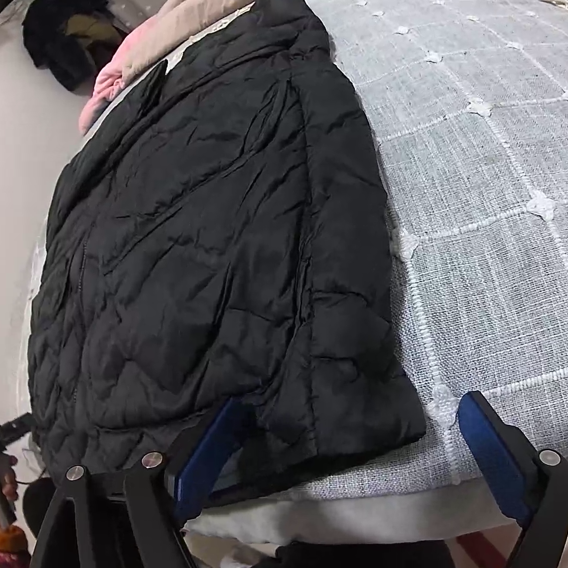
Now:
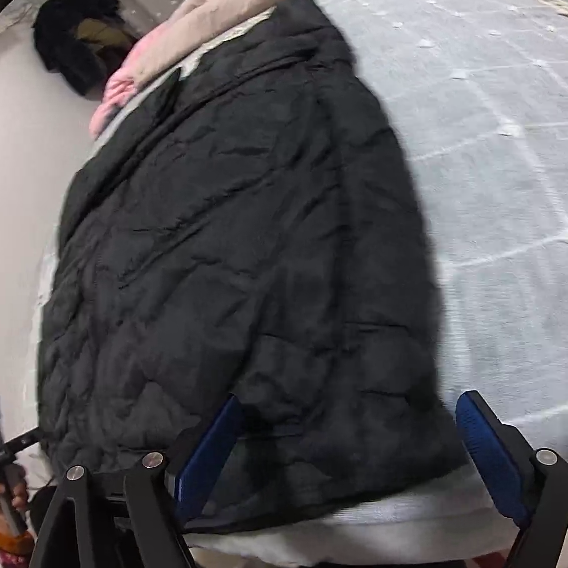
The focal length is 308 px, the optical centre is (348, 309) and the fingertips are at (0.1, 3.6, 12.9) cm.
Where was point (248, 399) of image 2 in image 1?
[215, 371]
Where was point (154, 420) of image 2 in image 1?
[131, 398]
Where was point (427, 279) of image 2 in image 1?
[392, 253]
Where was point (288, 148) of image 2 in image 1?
[260, 132]
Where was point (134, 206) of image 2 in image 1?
[118, 195]
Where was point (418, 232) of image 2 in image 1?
[382, 208]
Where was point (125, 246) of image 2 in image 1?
[108, 234]
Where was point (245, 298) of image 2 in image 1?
[213, 274]
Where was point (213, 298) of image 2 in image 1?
[185, 275]
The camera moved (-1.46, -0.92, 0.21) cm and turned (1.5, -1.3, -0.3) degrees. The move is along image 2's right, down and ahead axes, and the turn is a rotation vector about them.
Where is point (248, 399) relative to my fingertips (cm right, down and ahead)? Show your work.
In image 1: (215, 371)
Lens distortion: too large to triangulate
Estimated depth ~ 13.5 cm
Right of the camera ~ -4.7 cm
Down from the camera ~ 4.2 cm
From the fingertips = (right, down, depth) - fingertips = (-4.7, 4.2, 13.5) - (0.1, 3.6, 12.9) = (-4.8, 0.6, 0.6) cm
Between the fingers? maybe
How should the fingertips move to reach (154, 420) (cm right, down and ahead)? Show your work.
In image 1: (131, 398)
Lens distortion: too large to triangulate
Estimated depth ~ 15.6 cm
Right of the camera ~ -12.2 cm
Down from the camera ~ 6.9 cm
From the fingertips = (right, down, depth) - fingertips = (-12.2, 6.9, 15.6) - (0.1, 3.6, 12.9) = (-12.3, 3.3, 2.7) cm
Between the fingers? no
